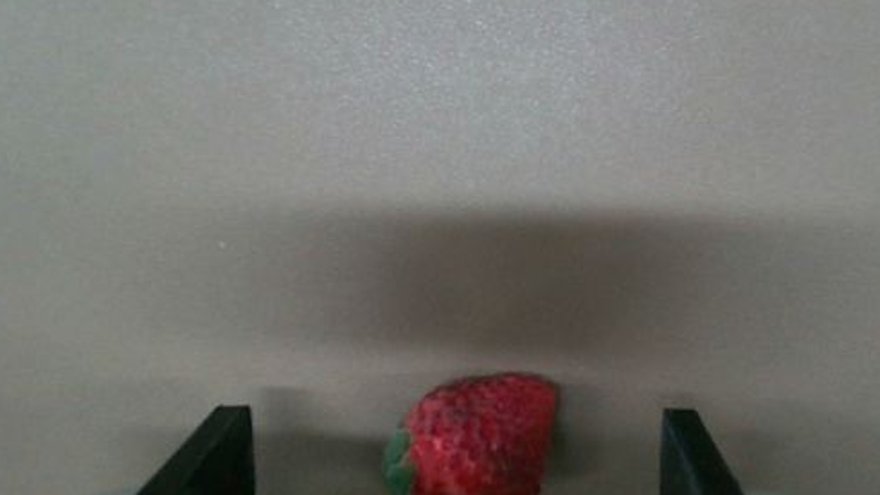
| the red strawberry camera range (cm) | 14 |
